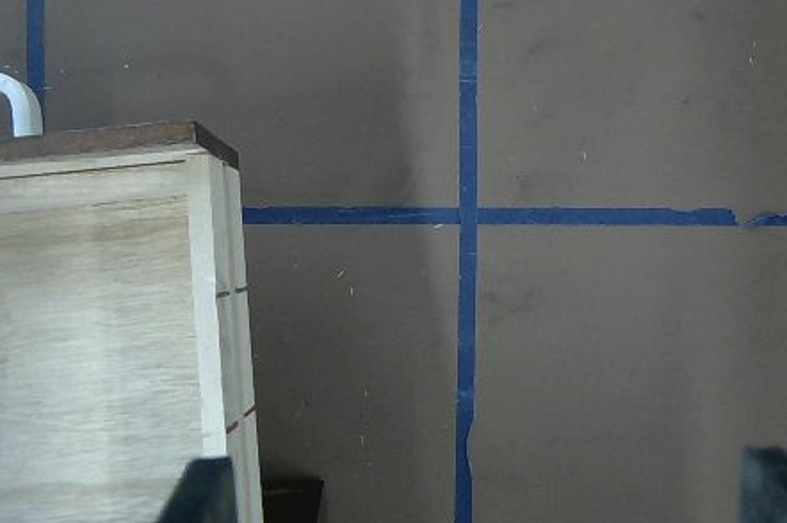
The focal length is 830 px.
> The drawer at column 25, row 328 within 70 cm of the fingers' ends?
yes
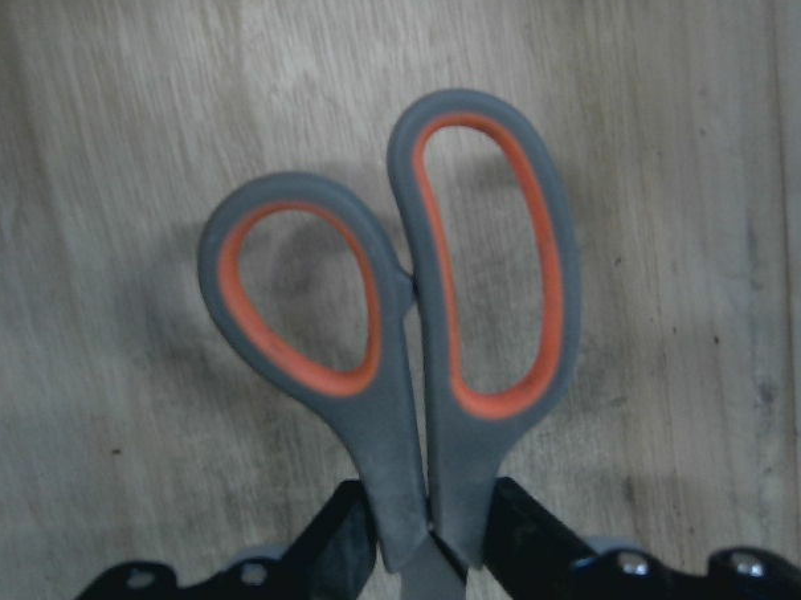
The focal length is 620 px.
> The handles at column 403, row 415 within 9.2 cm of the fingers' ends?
yes
